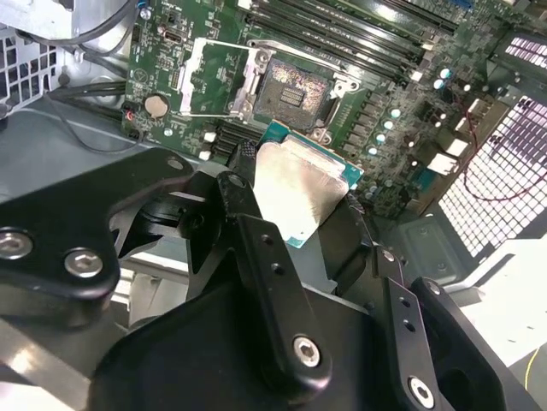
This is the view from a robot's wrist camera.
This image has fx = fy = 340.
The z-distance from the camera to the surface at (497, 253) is 23.1 centimeters.
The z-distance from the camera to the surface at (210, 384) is 5.7 centimeters.
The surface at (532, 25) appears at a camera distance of 20.9 centimeters.
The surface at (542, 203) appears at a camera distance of 22.2 centimeters.
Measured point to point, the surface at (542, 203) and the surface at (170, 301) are 35.8 centimeters apart.
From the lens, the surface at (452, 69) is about 28.6 centimeters away.
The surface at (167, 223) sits 10.5 centimeters from the camera.
